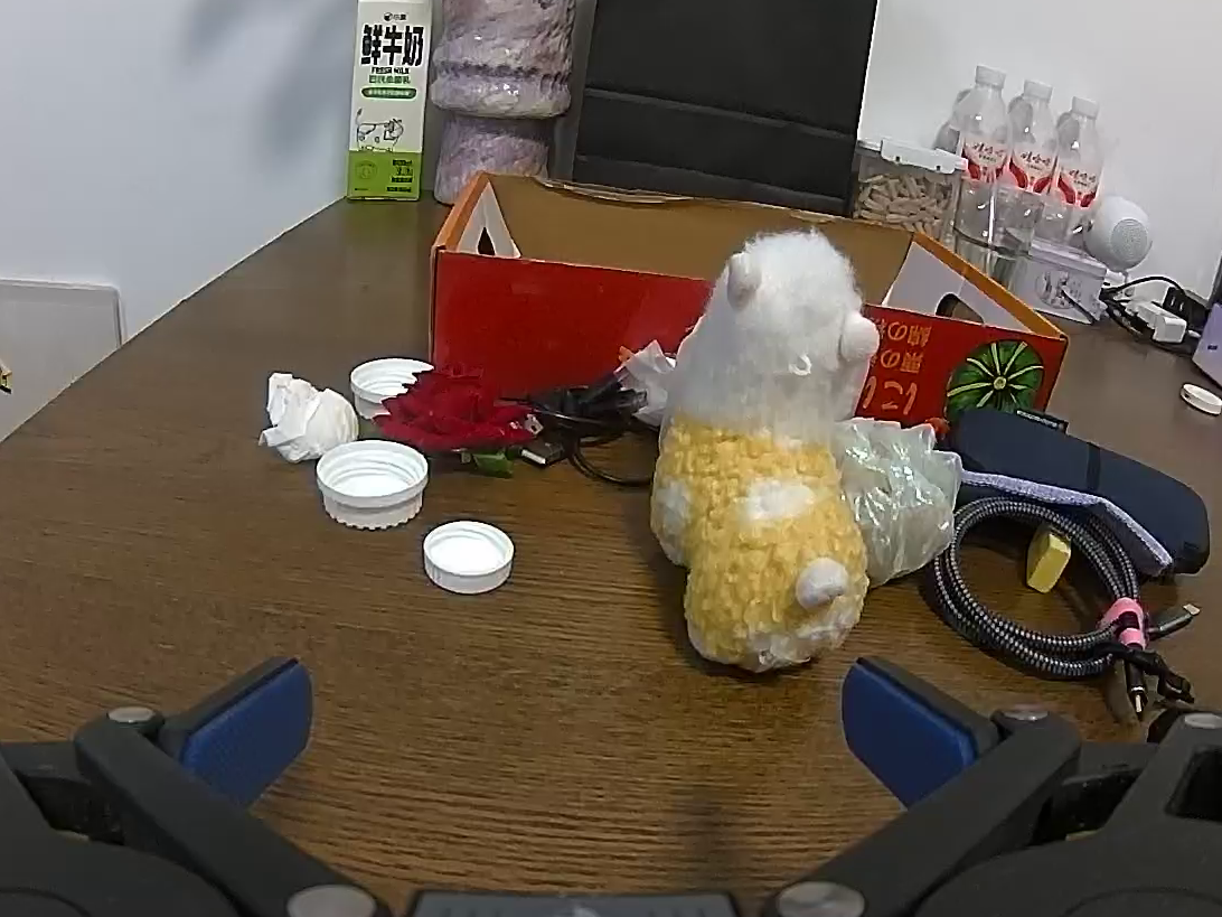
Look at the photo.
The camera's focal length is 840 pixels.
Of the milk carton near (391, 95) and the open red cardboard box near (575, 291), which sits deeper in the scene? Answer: milk carton
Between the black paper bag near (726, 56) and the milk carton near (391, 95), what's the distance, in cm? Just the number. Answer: 31.7
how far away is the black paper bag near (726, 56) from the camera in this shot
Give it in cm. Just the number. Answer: 68.8
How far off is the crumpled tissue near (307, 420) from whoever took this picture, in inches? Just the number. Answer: 13.0
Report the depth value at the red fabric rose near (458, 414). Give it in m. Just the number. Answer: 0.330
